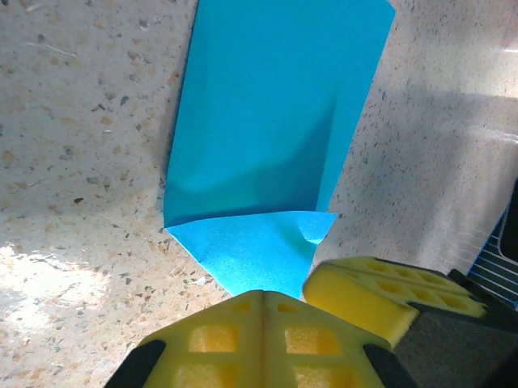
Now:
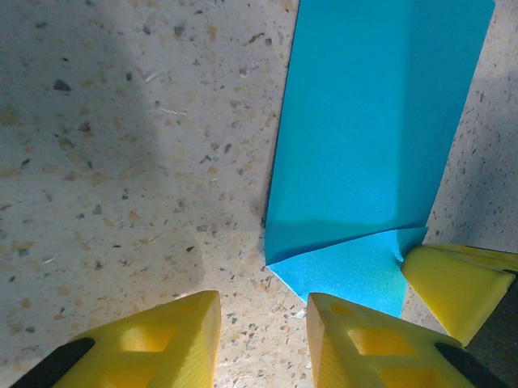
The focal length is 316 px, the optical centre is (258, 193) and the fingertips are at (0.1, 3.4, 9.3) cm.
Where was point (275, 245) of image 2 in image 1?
[175, 208]
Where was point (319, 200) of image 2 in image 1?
[222, 168]
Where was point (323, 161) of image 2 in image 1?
[227, 129]
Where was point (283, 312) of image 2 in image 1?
[183, 277]
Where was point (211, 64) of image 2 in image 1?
[107, 8]
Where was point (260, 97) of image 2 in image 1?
[161, 54]
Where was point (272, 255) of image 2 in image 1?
[171, 218]
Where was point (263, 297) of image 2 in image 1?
[161, 259]
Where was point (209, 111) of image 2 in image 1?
[103, 57]
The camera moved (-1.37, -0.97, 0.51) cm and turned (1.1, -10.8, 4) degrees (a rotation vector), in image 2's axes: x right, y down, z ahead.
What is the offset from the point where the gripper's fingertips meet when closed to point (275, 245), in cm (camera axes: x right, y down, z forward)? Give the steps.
Match in image 1: (175, 208)
Lens distortion: small
With the camera's turn undone = (175, 208) rotated by (-1.1, 10.8, -4) degrees = (238, 217)
Disparity in x = 238 - 275 = -37 px
Pixels from centre = 238 - 258 = -20 px
Depth = (focal length · move right - pixels from centre · move ahead) / disparity = (316 · (-1.37) - (-20) · 0.51) / (-37) = (-432.92 - (-10.2)) / (-37) = -422.72 / (-37) = 11.4 cm
Right of the camera = (x - centre x) · depth / focal length = (275 - 258) · 11.4 / 316 = 0.6 cm
Down from the camera = (y - centre y) · depth / focal length = (245 - 193) · 11.4 / 316 = 1.9 cm
From the fingertips = (right, down, depth) - fingertips = (0.6, 1.9, 11.4) - (0.1, 3.4, 9.3) = (0.5, -1.5, 2.1) cm
Between the fingers? no
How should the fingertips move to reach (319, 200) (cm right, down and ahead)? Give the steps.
Match in image 1: (222, 168)
Lens distortion: small
With the camera's turn undone = (222, 168) rotated by (-1.1, 10.8, -4) degrees = (280, 175)
Disparity in x = 280 - 319 = -39 px
Pixels from centre = 280 - 258 = 22 px
Depth = (focal length · move right - pixels from centre · move ahead) / disparity = (316 · (-1.37) - 22 · 0.51) / (-39) = (-432.92 - 11.22) / (-39) = -444.14 / (-39) = 11.4 cm
Right of the camera = (x - centre x) · depth / focal length = (319 - 258) · 11.4 / 316 = 2.2 cm
Down from the camera = (y - centre y) · depth / focal length = (200 - 193) · 11.4 / 316 = 0.3 cm
From the fingertips = (right, down, depth) - fingertips = (2.2, 0.3, 11.4) - (0.1, 3.4, 9.3) = (2.1, -3.1, 2.1) cm
Between the fingers? no
